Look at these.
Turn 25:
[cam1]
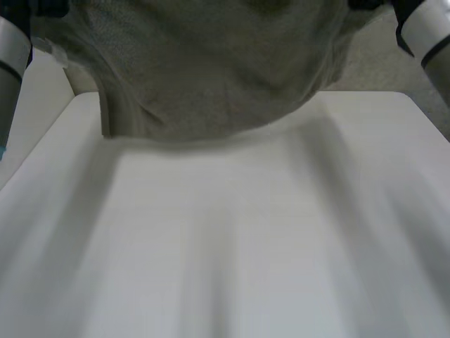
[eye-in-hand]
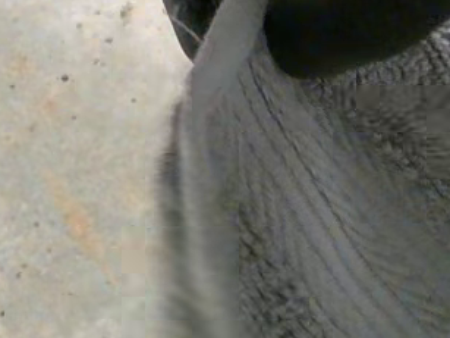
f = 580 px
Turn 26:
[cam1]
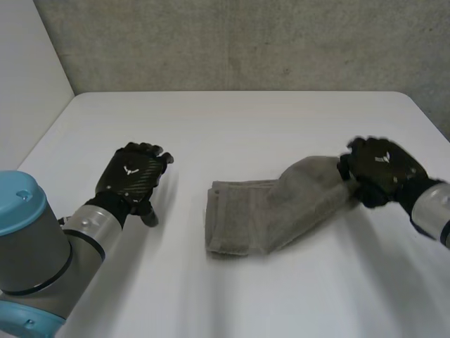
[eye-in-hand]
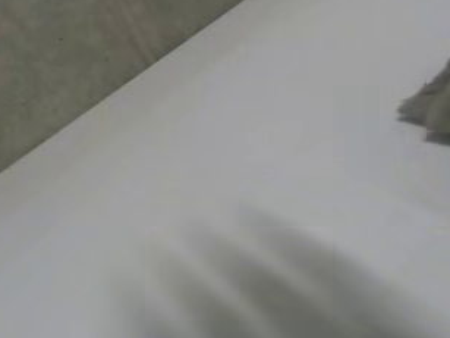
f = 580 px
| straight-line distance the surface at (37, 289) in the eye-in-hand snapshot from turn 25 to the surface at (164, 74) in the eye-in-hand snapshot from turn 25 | 0.256 metres |
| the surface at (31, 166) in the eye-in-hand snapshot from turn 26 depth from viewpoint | 0.676 metres |
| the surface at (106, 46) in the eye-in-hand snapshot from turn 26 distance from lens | 0.682 metres |
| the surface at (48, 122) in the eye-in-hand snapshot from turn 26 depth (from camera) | 0.675 metres |
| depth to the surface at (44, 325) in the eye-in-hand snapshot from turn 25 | 0.578 metres |
